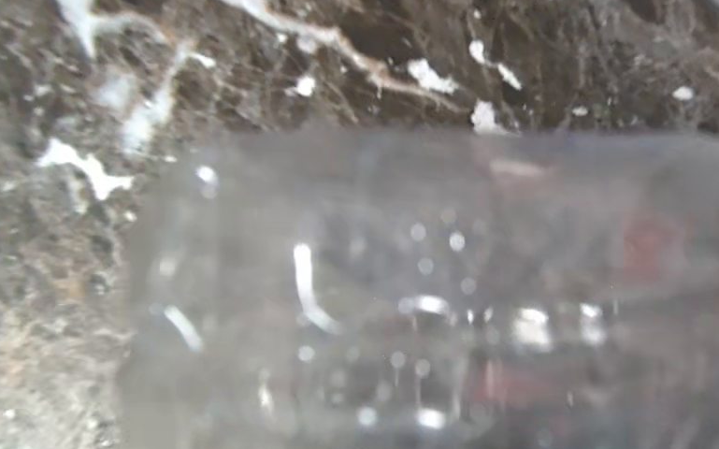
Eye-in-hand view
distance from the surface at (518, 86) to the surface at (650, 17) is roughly 0.036 m
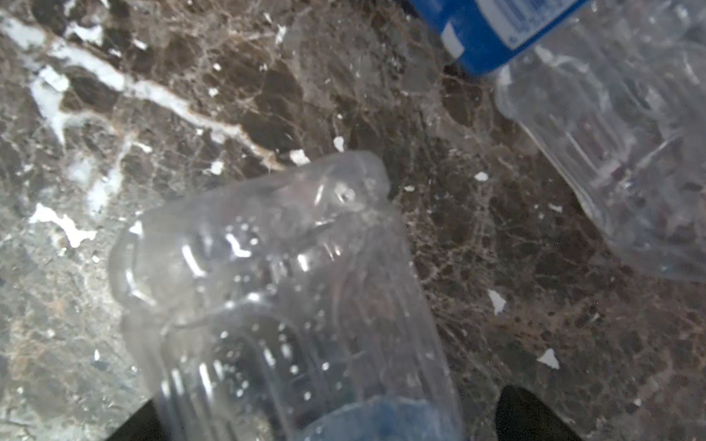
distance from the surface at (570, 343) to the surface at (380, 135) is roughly 0.097 m
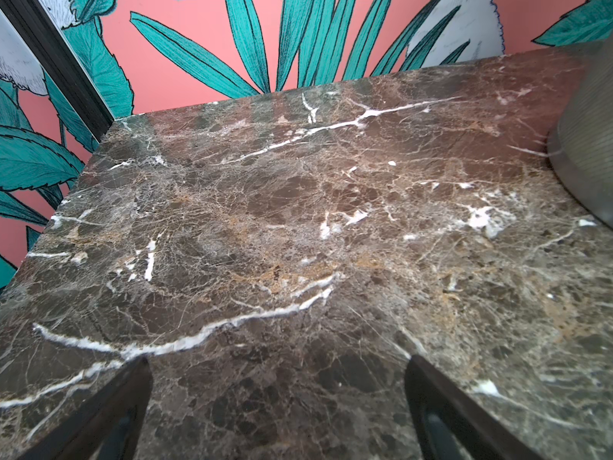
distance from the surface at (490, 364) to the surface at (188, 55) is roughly 0.441 m
